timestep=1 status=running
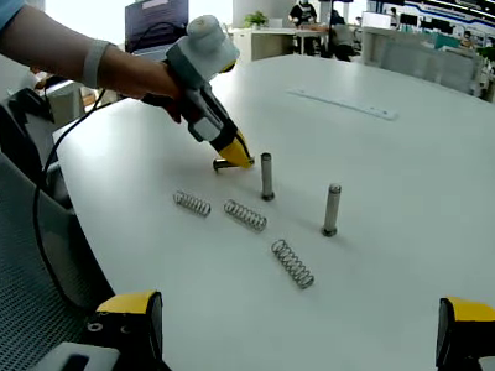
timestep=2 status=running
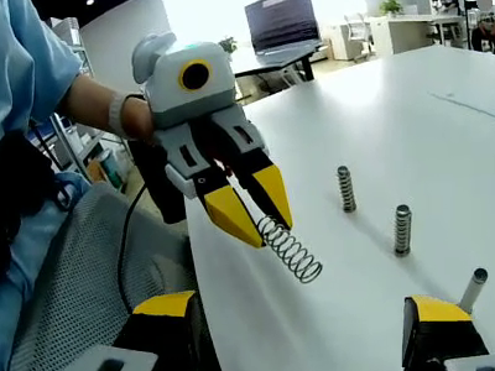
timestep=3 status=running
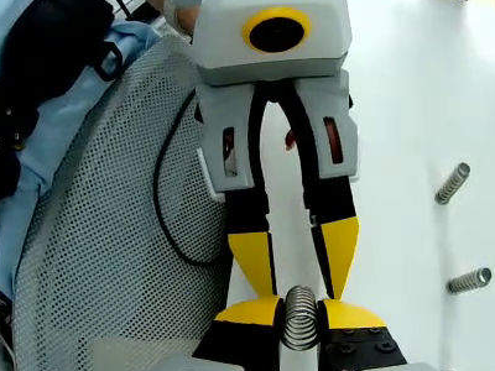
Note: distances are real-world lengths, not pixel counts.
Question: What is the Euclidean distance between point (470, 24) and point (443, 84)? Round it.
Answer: approx. 30 centimetres

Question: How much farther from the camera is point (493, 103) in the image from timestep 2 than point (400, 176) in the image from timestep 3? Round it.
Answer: 11 centimetres

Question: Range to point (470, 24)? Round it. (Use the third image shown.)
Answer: approx. 33 centimetres

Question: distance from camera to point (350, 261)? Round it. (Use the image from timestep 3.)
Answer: approx. 12 centimetres

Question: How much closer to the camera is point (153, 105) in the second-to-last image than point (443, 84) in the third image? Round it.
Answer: 7 centimetres

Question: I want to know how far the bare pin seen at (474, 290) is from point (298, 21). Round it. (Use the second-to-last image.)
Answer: approx. 99 centimetres

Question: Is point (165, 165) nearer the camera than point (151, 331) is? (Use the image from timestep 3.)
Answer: no

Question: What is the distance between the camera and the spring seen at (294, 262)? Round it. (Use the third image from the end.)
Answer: approx. 22 centimetres

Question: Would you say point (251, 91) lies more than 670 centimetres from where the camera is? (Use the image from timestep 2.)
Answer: no

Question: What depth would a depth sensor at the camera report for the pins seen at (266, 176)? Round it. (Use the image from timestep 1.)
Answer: approx. 30 centimetres

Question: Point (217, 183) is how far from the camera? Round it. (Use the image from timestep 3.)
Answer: approx. 13 centimetres

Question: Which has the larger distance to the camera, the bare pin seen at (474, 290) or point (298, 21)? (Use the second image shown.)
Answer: point (298, 21)

